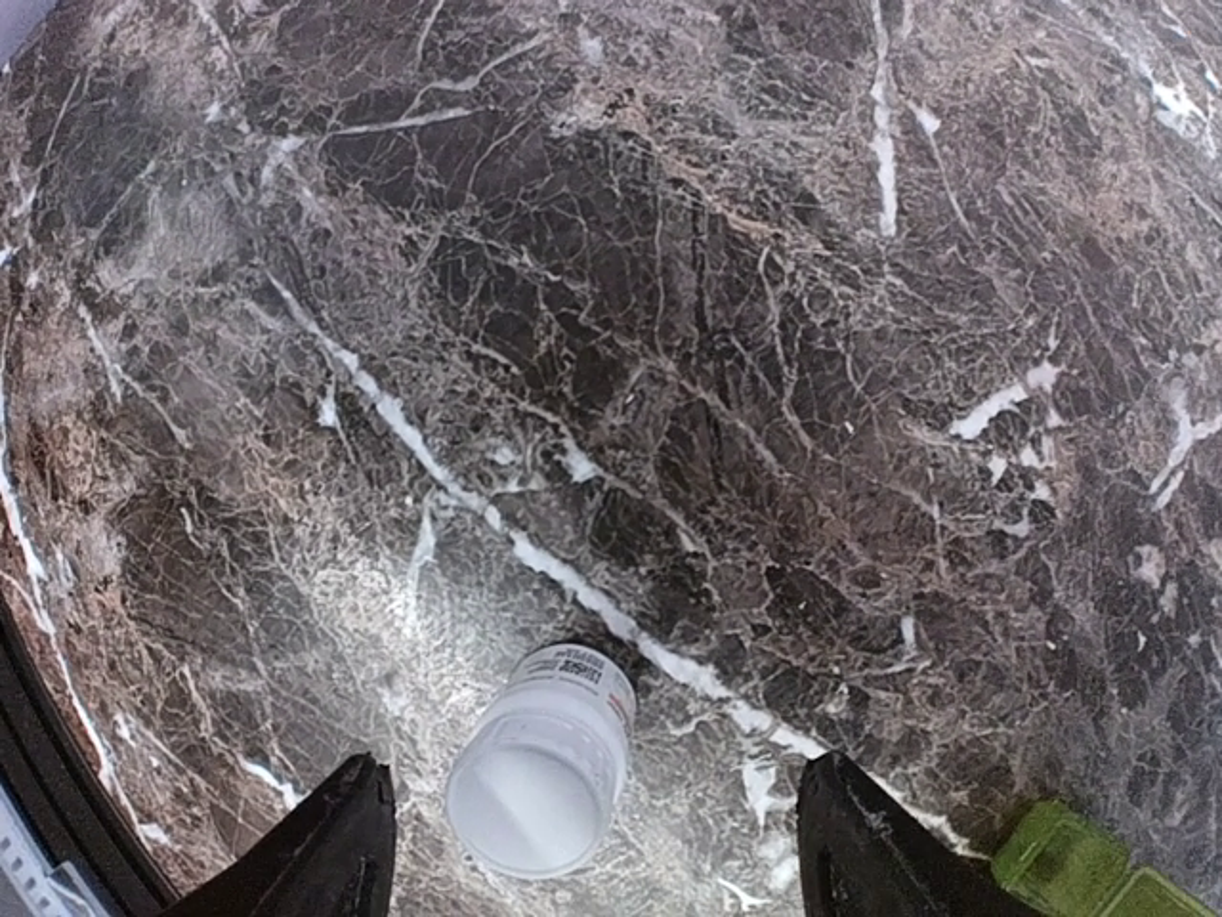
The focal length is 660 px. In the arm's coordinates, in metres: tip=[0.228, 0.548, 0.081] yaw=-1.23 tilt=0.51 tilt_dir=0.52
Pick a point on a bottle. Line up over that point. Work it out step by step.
Bottle: pixel (545, 759)
Where the gripper would land: (601, 767)
Gap right in the picture ≈ -0.008 m
Gap up in the picture ≈ 0.003 m
Picture right, in the arm's axes = (cos(yaw), sin(yaw)) = (cos(-1.23), sin(-1.23)) = (0.334, -0.942)
Picture up, in the arm's axes = (-sin(yaw), cos(yaw)) = (0.942, 0.334)
Move = gap right × picture right + gap up × picture up = -0.008 × (0.334, -0.942) + 0.003 × (0.942, 0.334) = (0.000, 0.009) m
Target = tip + move = (0.228, 0.548) + (0.000, 0.009) = (0.228, 0.557) m
Length of the move = √(0.000² + 0.009²) = 0.009 m
Lined up already (within 0.02 m)? 0.009 < 0.02, so yes
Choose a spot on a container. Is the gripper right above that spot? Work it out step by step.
Container: pixel (1081, 870)
Where the gripper would land: (601, 767)
Gap right in the picture ≈ 0.139 m
Gap up in the picture ≈ -0.067 m
Picture right, in the arm's axes = (cos(yaw), sin(yaw)) = (cos(-1.23), sin(-1.23)) = (0.334, -0.942)
Picture up, in the arm's axes = (-sin(yaw), cos(yaw)) = (0.942, 0.334)
Move = gap right × picture right + gap up × picture up = 0.139 × (0.334, -0.942) + (-0.067) × (0.942, 0.334) = (-0.017, -0.153) m
Target = tip + move = (0.228, 0.548) + (-0.017, -0.153) = (0.211, 0.395) m
Length of the move = √((-0.017)² + (-0.153)²) = 0.154 m
Lined up (within 0.02 m)? 0.154 ≥ 0.02, so no
